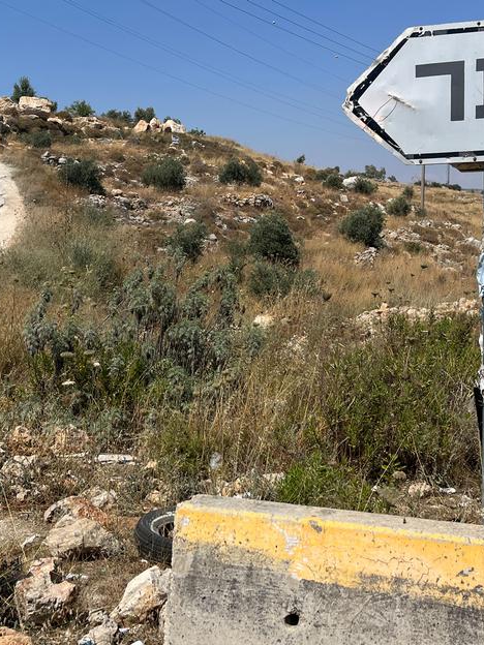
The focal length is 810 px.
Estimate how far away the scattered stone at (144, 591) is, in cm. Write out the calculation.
Edges: (158, 566), (124, 624)
Real span ~ 27.1 cm
Span in pixels = sqrt((158 - 124)**2 + (624 - 566)**2) = 67 px
Distance from the camera = focal length * real span / span in pixels = 810 * 27.1 / 67 = 327.6 cm
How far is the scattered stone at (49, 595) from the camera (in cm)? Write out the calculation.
Edges: (44, 557), (44, 624)
Real span ~ 27.5 cm
Span in pixels = 624 - 557 = 67 px
Distance from the camera = focal length * real span / span in pixels = 810 * 27.5 / 67 = 332.5 cm
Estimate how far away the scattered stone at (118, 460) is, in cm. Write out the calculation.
Edges: (94, 459), (136, 460)
Real span ~ 26.2 cm
Span in pixels = sqrt((136 - 94)**2 + (460 - 459)**2) = 42 px
Distance from the camera = focal length * real span / span in pixels = 810 * 26.2 / 42 = 505.3 cm
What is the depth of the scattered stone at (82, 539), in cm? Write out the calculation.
Edges: (42, 544), (121, 544)
Real span ~ 38.0 cm
Span in pixels = 121 - 42 = 79 px
Distance from the camera = focal length * real span / span in pixels = 810 * 38.0 / 79 = 389.6 cm
